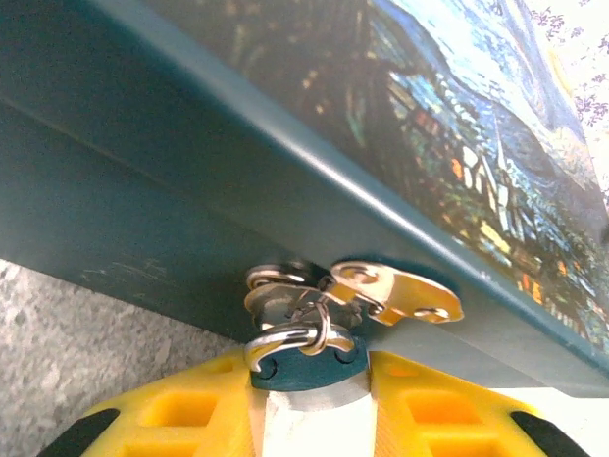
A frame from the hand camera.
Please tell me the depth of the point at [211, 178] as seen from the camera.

3.8 cm

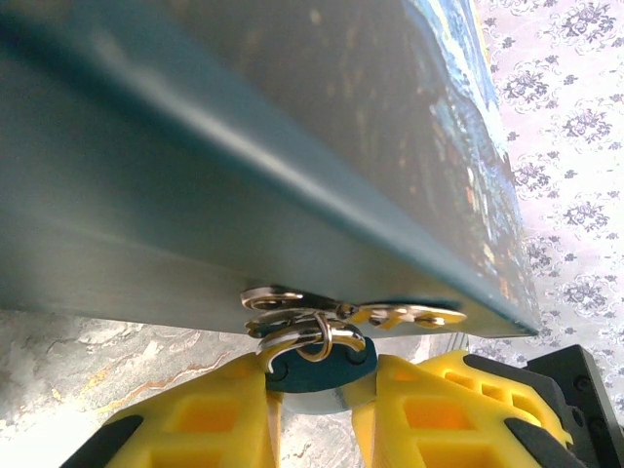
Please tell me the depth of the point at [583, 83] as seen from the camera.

45.4 cm

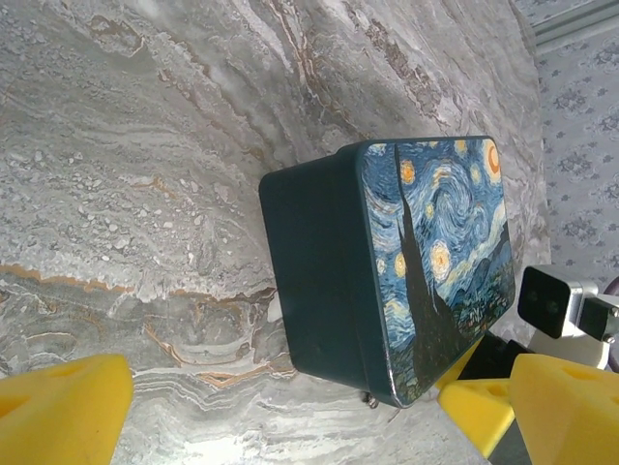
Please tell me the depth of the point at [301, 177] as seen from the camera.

19.1 cm

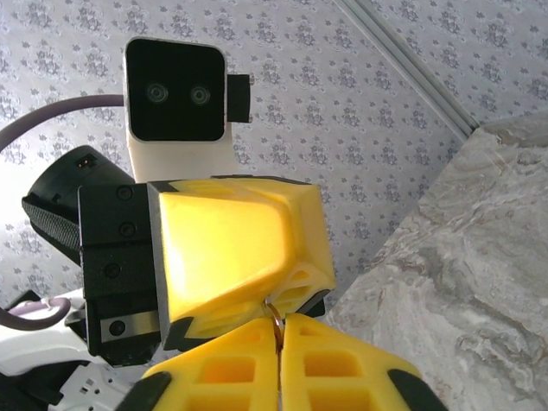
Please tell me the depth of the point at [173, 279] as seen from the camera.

8.7 cm

